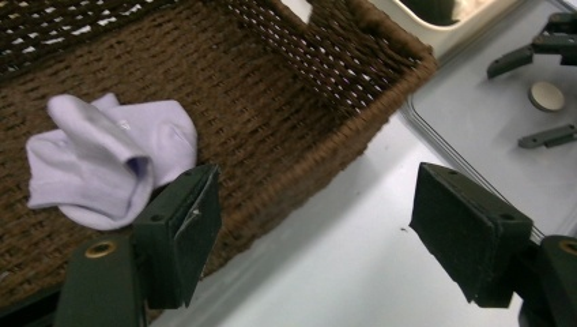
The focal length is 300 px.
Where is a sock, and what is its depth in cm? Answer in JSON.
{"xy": [102, 154], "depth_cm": 20.0}
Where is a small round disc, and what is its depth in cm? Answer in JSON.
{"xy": [546, 97], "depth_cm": 31.0}
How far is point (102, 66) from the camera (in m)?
0.272
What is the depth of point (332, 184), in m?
0.255
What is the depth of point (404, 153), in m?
0.273
